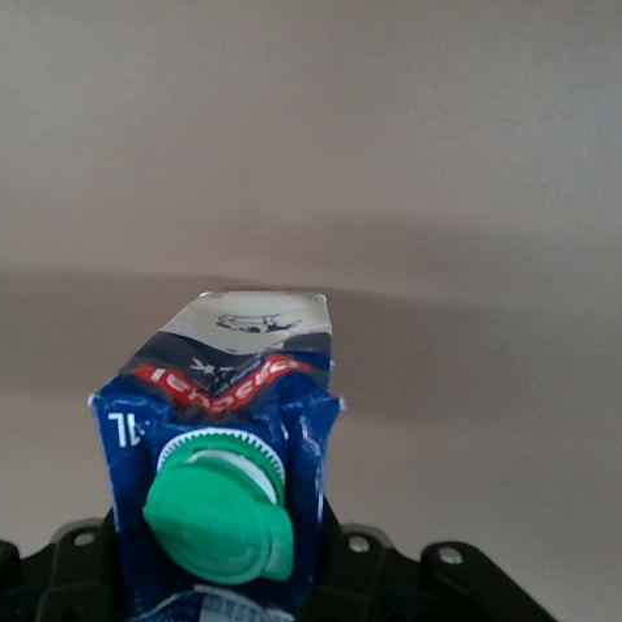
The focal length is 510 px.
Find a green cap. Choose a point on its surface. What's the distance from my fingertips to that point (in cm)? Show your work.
Where the fingertips would meet: pixel (230, 499), depth ≈ 16.4 cm
Green cap: pixel (214, 512), depth ≈ 11.1 cm
Ahead = object depth - fingertip depth = 11.1 - 16.4 = -5.3 cm
Right of the fingertips ≈ 0.0 cm
Down from the fingertips ≈ -1.6 cm
Distance = sqrt(ahead^2 + right^2 + down^2) = sqrt((-5.3)^2 + 0.0^2 + (-1.6)^2) = 5.5 cm
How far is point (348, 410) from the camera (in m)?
0.379
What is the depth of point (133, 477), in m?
0.120
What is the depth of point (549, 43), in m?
0.300
